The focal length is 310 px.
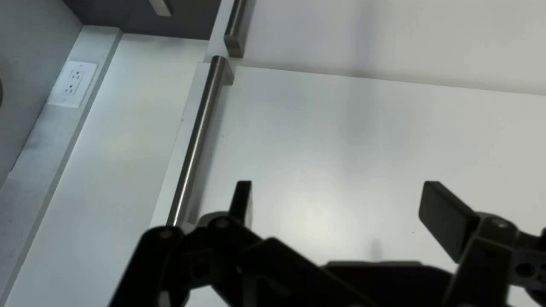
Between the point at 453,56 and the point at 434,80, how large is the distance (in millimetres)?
46

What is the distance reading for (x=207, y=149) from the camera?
15.04 inches

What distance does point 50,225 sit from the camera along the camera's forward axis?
0.699 meters

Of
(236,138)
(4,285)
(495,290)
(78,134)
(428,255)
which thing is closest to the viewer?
(495,290)

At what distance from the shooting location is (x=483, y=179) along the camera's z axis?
362mm

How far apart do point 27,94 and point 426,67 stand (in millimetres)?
848

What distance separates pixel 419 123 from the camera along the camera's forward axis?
390mm

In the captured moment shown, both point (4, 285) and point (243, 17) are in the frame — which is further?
point (4, 285)

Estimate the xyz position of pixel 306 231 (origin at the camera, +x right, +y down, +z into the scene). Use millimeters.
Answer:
(34, 86, 346)

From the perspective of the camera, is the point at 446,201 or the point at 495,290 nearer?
the point at 495,290

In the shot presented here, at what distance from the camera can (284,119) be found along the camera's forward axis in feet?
1.293

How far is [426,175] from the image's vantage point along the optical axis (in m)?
0.365

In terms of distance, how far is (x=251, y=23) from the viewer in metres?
0.449

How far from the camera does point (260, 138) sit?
38.6cm

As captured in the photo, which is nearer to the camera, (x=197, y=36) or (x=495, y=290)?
(x=495, y=290)

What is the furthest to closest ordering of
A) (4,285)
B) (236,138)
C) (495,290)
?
(4,285) → (236,138) → (495,290)

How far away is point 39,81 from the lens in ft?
2.503

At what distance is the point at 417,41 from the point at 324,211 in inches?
10.69

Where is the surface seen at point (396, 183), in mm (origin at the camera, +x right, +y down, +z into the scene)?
(140, 33, 362)

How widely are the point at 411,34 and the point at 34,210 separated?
831mm

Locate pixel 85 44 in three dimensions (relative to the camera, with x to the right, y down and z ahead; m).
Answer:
(-0.524, -0.304, 0.865)

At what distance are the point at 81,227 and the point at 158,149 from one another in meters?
0.238

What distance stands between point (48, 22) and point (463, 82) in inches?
35.44
